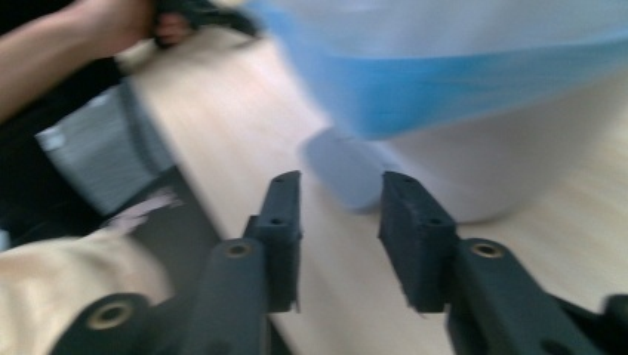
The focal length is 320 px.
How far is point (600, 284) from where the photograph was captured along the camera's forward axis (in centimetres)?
16.9

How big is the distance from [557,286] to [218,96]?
1.014 feet

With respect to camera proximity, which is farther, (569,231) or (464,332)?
(569,231)

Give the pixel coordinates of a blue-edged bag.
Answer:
(474, 89)

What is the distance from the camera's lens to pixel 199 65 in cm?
36.6

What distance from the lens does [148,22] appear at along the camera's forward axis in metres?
0.368

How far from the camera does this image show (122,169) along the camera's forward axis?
1.191 m

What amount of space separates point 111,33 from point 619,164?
45.7cm

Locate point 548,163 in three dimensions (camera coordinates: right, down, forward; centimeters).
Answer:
(14.3, -0.8, 19.4)

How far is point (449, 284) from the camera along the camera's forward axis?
0.076m

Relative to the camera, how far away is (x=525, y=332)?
49 mm

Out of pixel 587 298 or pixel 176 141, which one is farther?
pixel 176 141

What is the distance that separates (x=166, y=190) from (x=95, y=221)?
0.664ft

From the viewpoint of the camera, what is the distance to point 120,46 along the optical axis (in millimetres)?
367

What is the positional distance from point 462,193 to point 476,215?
0.016 m

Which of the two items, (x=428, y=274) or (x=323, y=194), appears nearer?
(x=428, y=274)

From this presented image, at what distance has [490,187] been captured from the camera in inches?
7.79

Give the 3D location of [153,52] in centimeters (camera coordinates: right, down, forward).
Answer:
(-20.5, -16.0, 40.9)
